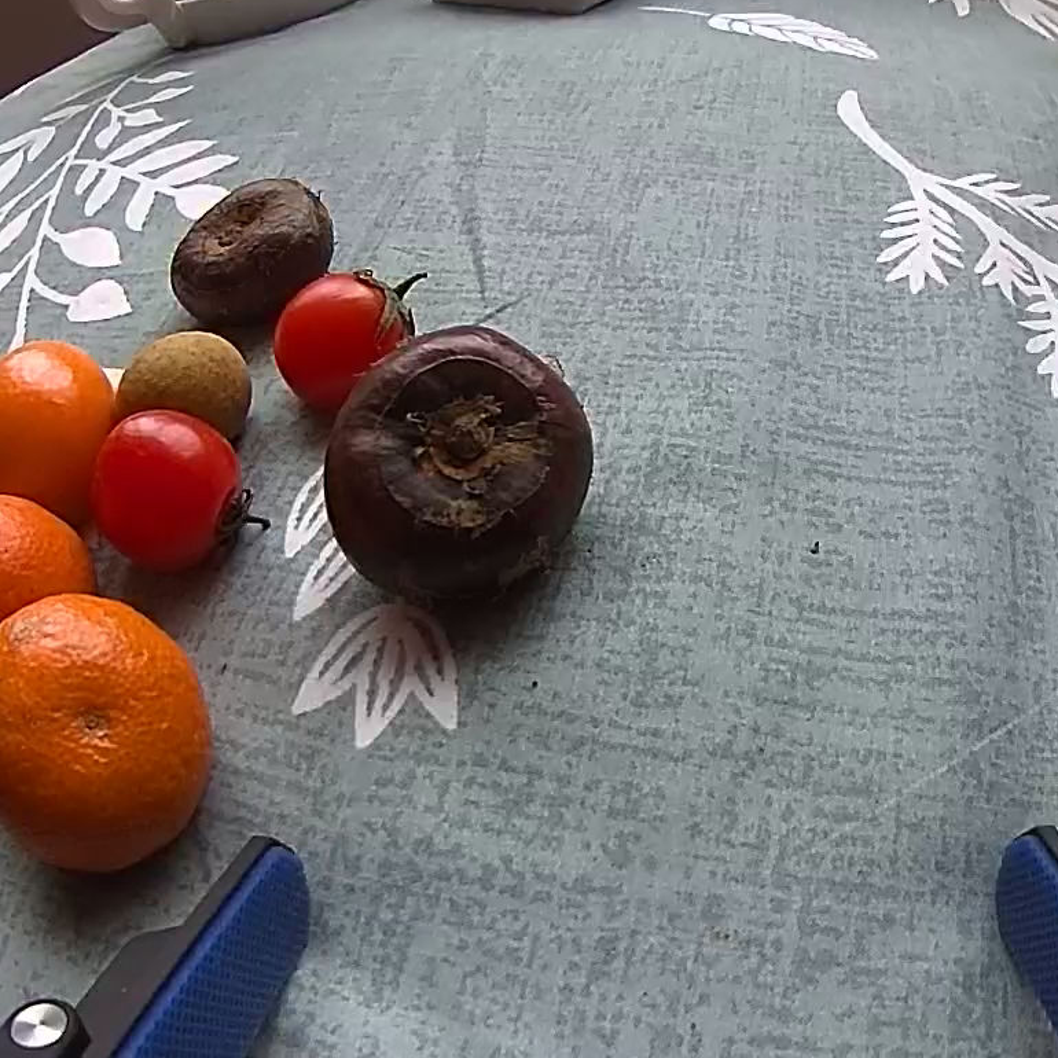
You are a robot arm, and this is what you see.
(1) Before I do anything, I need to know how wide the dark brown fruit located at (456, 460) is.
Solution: The width across the dark brown fruit located at (456, 460) works out to 4.3 centimetres.
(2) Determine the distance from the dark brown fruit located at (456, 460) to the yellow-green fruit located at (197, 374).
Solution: distance from the dark brown fruit located at (456, 460) to the yellow-green fruit located at (197, 374) is roughly 6.6 centimetres
